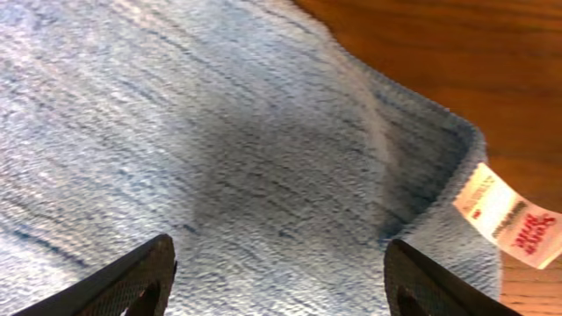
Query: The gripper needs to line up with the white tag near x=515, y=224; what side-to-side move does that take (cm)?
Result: right by 10.9
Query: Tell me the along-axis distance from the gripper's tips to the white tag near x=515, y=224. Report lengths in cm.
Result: 3.4
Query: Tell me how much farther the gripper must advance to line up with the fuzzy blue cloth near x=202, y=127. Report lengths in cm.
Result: 3.9
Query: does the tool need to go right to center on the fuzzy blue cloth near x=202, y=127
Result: no
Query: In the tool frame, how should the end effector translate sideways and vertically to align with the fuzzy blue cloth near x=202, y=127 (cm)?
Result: left by 3.1; up by 3.3
